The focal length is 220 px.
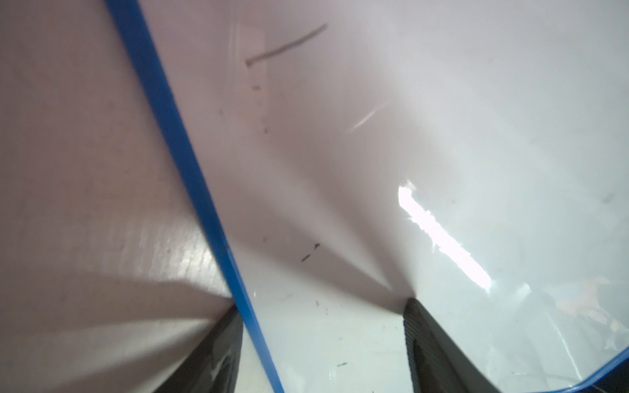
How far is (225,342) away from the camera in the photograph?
0.261 ft

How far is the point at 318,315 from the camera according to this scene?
0.101m

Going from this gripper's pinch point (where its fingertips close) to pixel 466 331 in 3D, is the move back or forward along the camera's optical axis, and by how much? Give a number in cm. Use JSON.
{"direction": "forward", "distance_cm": 2.3}

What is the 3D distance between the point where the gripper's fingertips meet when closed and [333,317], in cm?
1.1

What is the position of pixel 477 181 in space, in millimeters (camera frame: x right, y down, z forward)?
(48, -3, 65)

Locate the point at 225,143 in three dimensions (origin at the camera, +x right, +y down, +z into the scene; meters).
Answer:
(-0.025, -0.013, 0.060)

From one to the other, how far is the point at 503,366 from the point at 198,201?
19.7cm

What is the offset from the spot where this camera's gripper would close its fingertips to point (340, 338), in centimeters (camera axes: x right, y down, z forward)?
(1.2, 1.7, 1.4)

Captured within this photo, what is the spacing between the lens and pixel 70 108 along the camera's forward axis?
42mm

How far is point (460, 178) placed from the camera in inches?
2.54

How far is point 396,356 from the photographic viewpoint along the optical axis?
0.390 ft

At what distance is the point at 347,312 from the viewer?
101 mm

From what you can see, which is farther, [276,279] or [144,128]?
[276,279]

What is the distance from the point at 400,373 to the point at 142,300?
0.446 ft

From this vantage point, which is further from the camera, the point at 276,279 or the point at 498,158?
the point at 276,279

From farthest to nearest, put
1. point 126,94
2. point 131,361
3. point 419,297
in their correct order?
1. point 419,297
2. point 131,361
3. point 126,94

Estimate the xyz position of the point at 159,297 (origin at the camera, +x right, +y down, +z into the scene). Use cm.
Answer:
(-4.8, 3.0, 6.7)

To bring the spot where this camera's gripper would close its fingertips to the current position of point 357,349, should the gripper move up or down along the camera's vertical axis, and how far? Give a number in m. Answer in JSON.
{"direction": "down", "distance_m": 0.026}

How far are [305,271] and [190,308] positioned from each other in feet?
0.138

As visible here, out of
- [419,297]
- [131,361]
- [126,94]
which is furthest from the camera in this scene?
[419,297]

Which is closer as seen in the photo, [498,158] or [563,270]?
[498,158]

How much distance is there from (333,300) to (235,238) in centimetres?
5.2

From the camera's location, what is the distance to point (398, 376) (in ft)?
0.417

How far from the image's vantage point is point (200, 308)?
78 mm

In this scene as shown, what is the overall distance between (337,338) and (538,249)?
9.1cm

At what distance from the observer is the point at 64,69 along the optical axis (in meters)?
0.040
